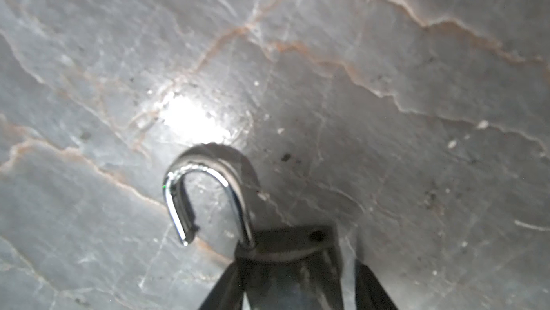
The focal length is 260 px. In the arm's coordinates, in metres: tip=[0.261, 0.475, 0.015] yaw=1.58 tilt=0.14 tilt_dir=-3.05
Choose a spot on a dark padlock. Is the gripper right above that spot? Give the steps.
Dark padlock: at (291, 277)
Going straight down, the gripper lands at: (297, 276)
Error right in the picture ≈ -0.002 m
Error up in the picture ≈ 0.013 m
Picture right, in the arm's axes = (cos(yaw), sin(yaw)) = (cos(1.58), sin(1.58)) = (-0.009, 1.000)
Picture up, in the arm's axes = (-sin(yaw), cos(yaw)) = (-1.000, -0.009)
Move = error right × picture right + error up × picture up = -0.002 × (-0.009, 1.000) + 0.013 × (-1.000, -0.009) = (-0.013, -0.002) m
New position = tip + move = (0.261, 0.475) + (-0.013, -0.002) = (0.248, 0.473) m
Length of the move = √((-0.013)² + (-0.002)²) = 0.013 m
Lined up (within 0.02 m)? 0.013 < 0.02, so yes
